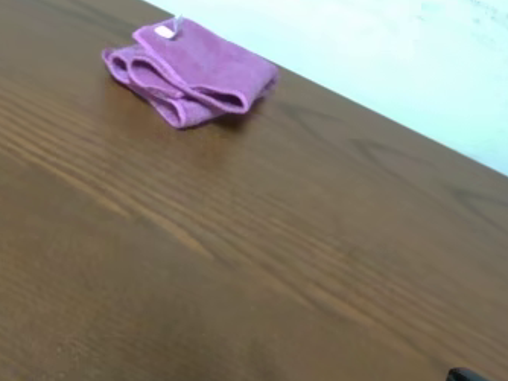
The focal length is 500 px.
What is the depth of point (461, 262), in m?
0.425
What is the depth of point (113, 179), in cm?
35.4
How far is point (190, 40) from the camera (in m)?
0.471
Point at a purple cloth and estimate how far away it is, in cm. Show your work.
Pixel: (200, 78)
Edges: (130, 46), (249, 108)
Span in pixels = sqrt((249 - 130)^2 + (108 - 46)^2) = 134 px
Real span ≈ 11.7 cm
Distance = focal length * real span / span in pixels = 500 * 11.7 / 134 = 43.7 cm
